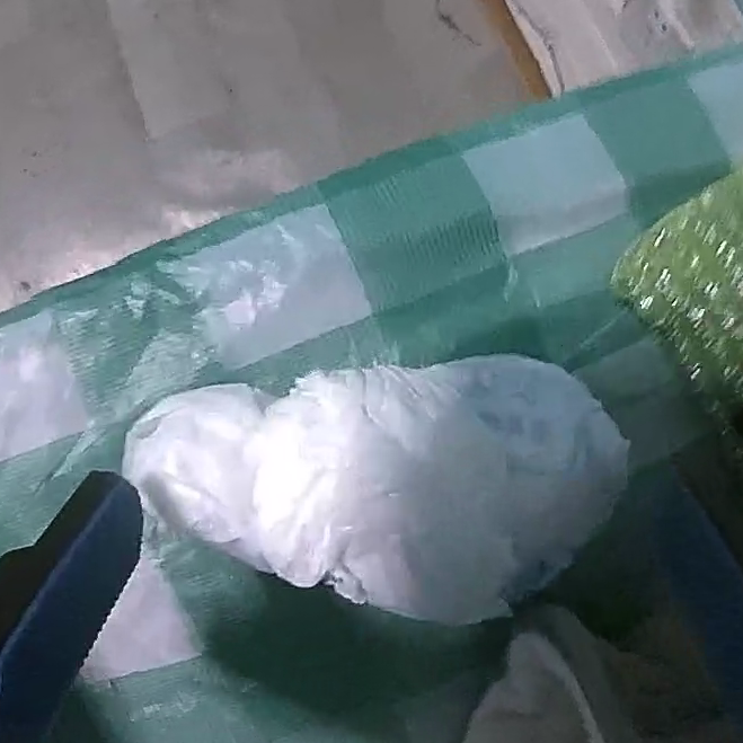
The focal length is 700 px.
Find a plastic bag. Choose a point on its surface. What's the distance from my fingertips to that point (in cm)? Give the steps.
Where the fingertips would meet: at (395, 463), depth ≈ 13.1 cm
Plastic bag: at (441, 493), depth ≈ 11.3 cm
Ahead = object depth − fingertip depth = 11.3 − 13.1 = -1.8 cm
Right of the fingertips ≈ 0.8 cm
Down from the fingertips ≈ 0.1 cm
Total distance = √(ahead² + right² + down²) = √((-1.8)² + 0.8² + 0.1²) = 2.0 cm
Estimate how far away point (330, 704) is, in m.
0.145
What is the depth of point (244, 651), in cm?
14.4
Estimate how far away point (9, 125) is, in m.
0.841
